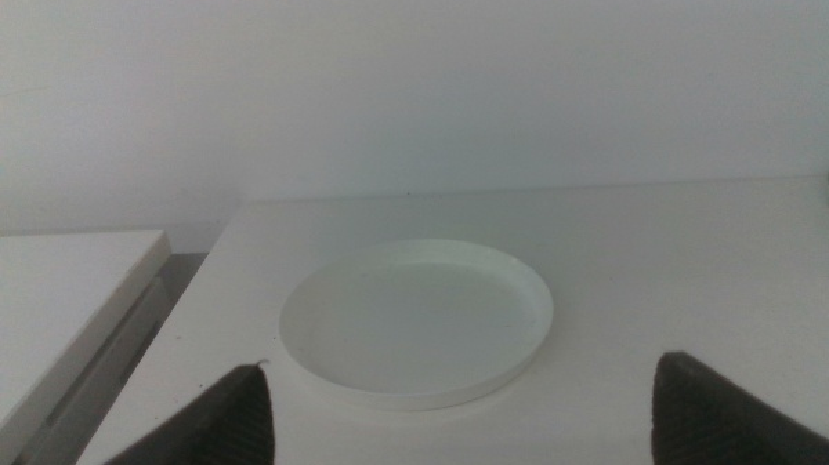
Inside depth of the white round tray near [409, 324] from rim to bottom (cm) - 1.7 centimetres
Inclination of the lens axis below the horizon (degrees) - 27 deg
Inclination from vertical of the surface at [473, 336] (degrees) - 89 deg
